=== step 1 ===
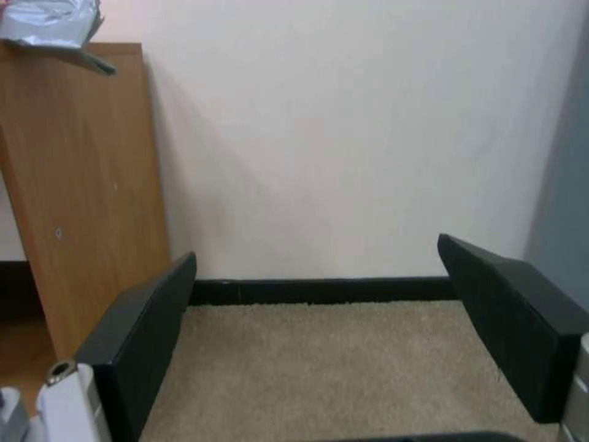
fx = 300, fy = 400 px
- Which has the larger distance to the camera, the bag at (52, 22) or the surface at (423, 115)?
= surface at (423, 115)
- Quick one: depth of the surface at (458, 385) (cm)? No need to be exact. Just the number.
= 57
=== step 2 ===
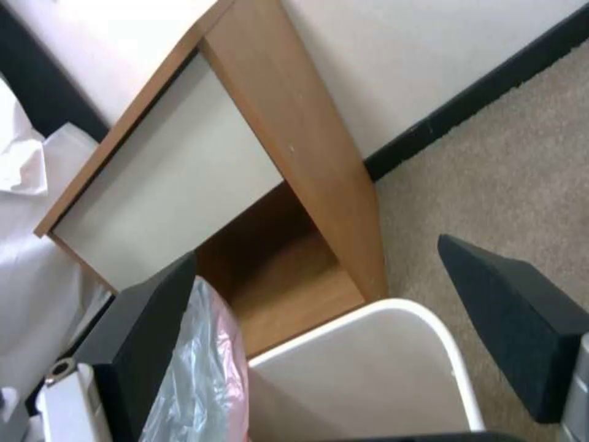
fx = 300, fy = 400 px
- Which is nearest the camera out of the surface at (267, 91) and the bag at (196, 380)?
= bag at (196, 380)
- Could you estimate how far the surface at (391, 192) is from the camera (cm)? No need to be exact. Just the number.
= 68
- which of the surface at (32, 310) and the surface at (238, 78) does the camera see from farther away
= surface at (32, 310)
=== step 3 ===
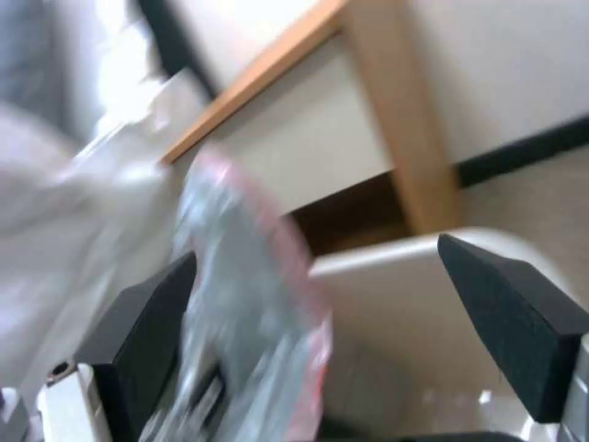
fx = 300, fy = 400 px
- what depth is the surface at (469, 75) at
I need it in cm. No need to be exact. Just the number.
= 59
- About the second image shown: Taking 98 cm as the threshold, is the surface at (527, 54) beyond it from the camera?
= No.
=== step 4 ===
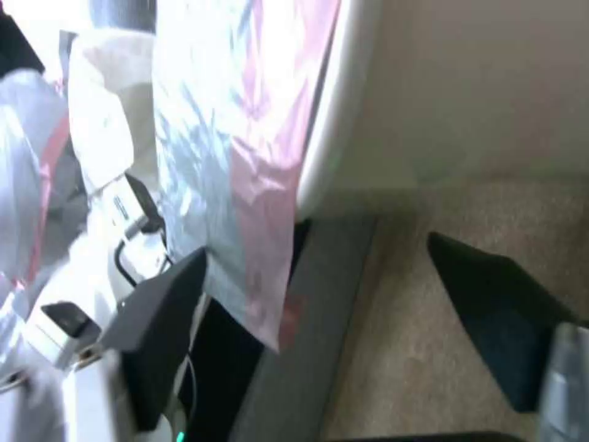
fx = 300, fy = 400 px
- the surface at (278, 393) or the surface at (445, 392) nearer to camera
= surface at (445, 392)
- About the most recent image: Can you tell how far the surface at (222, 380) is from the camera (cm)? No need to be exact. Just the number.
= 54
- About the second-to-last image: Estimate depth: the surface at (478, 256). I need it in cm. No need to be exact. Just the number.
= 10
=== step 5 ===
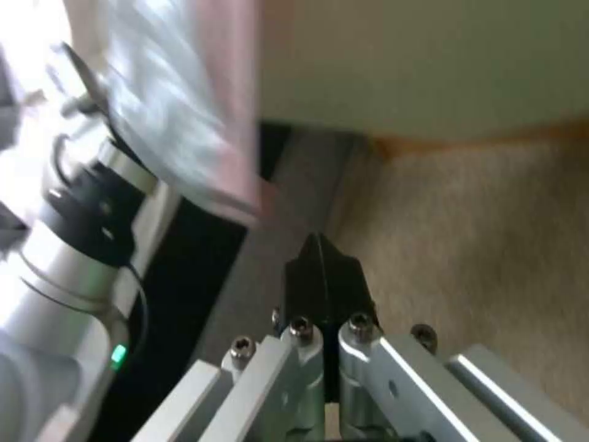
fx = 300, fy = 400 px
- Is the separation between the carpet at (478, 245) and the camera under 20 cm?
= No.
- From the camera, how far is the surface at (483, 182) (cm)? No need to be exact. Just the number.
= 47
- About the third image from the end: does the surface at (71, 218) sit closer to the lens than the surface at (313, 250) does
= Yes.
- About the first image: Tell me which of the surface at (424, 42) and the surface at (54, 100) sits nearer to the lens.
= surface at (54, 100)
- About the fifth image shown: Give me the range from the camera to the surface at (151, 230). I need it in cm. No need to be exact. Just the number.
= 44
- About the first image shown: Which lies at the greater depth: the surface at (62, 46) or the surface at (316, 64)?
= surface at (316, 64)
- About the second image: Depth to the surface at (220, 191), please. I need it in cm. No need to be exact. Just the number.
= 39
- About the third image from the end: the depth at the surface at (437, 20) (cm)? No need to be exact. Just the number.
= 57
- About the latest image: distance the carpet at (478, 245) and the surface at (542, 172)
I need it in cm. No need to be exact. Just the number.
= 11
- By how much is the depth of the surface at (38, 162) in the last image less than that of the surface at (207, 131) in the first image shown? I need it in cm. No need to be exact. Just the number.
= 22
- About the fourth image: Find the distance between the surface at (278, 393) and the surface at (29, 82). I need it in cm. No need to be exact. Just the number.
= 61
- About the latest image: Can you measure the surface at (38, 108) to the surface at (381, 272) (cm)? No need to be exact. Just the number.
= 57
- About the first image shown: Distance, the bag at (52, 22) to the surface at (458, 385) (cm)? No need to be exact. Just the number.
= 72
